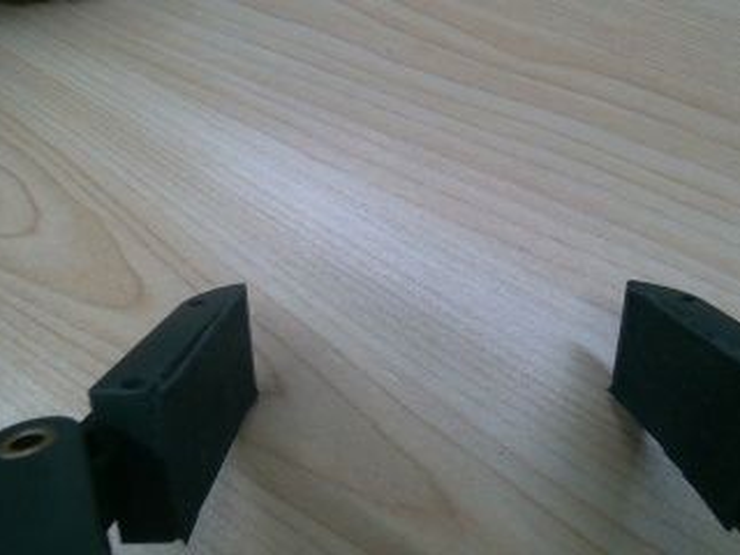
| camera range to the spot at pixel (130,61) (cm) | 16.2 |
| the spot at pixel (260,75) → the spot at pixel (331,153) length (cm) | 4.1 |
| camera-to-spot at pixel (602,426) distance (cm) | 10.1 |
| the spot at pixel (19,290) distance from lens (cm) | 12.3 |
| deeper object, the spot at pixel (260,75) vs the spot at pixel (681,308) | spot at pixel (260,75) |
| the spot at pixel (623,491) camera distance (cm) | 9.5 |
